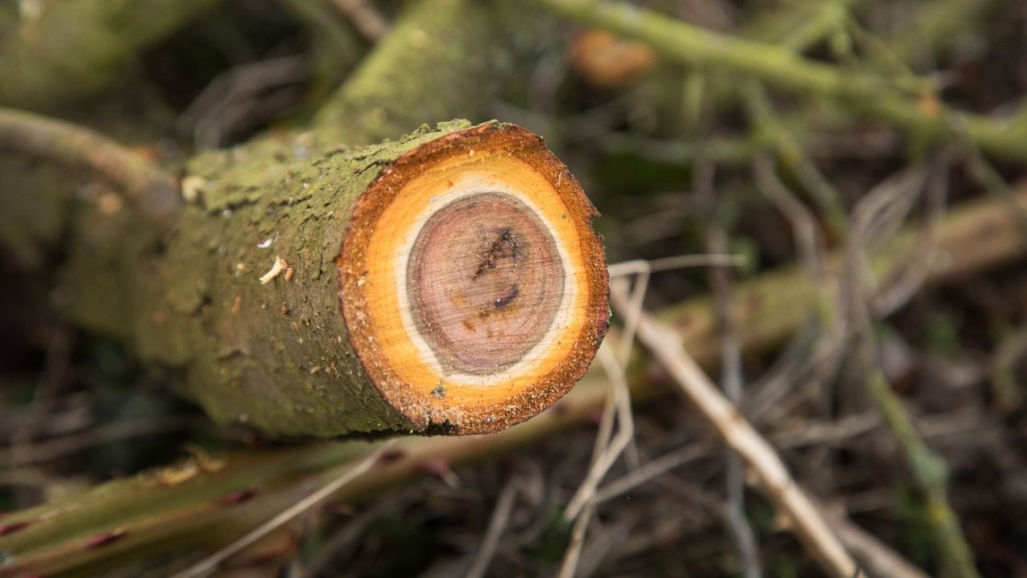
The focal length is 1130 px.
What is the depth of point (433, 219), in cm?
36.5
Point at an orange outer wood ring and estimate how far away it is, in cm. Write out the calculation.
Pixel: (393, 289)
Endpoints: (458, 431), (489, 123)
Size in pixels = √((489 - 458)² + (431 - 123)²) = 310 px
Actual size ≈ 10.0 cm
Distance from the camera = focal length × actual size / size in pixels = 1130 × 10.0 / 310 = 36.5 cm
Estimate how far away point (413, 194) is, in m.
0.363
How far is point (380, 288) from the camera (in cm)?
35.9
